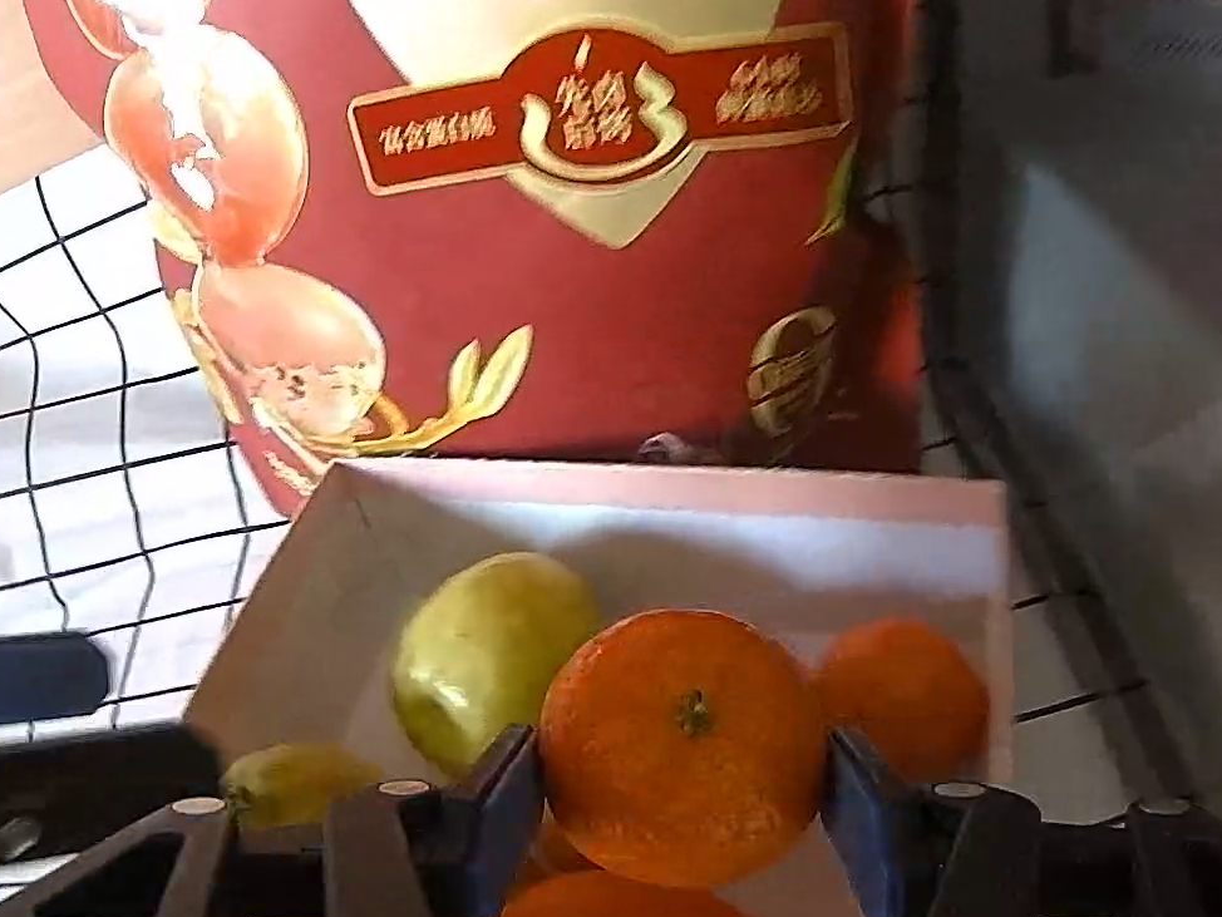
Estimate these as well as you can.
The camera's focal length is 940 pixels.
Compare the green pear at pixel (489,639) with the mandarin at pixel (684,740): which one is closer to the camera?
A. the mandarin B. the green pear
A.
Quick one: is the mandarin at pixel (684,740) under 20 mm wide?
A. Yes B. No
B.
